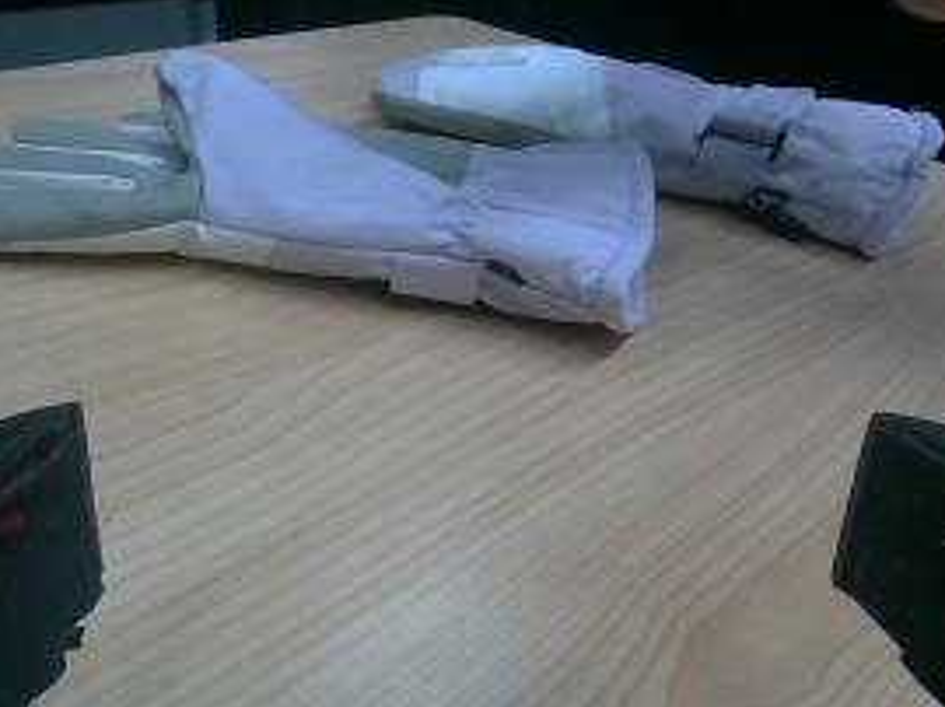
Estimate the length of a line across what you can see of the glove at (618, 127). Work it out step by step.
Actual span ≈ 23.5 cm
Edge pixels: (377, 78), (922, 190)
Span in the image = sqrt((922 - 377)^2 + (190 - 78)^2) = 556 px
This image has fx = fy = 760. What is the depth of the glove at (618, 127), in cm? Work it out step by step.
Distance = focal length * actual span / span in the image = 760 * 23.5 / 556 = 32.1 cm
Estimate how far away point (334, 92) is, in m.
0.427
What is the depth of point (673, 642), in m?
0.152
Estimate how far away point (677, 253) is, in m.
0.287
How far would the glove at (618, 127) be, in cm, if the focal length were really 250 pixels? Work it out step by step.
Distance = focal length * actual span / span in the image = 250 * 23.5 / 556 = 10.6 cm
